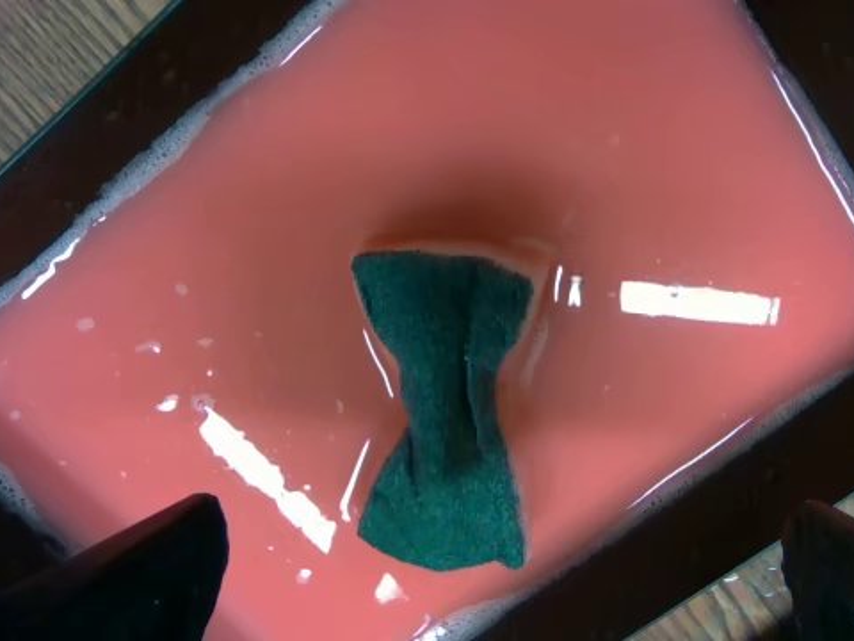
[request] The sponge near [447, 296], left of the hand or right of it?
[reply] Left
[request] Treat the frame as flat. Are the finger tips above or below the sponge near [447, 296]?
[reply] Below
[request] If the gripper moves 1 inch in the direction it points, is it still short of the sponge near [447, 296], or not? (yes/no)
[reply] Yes
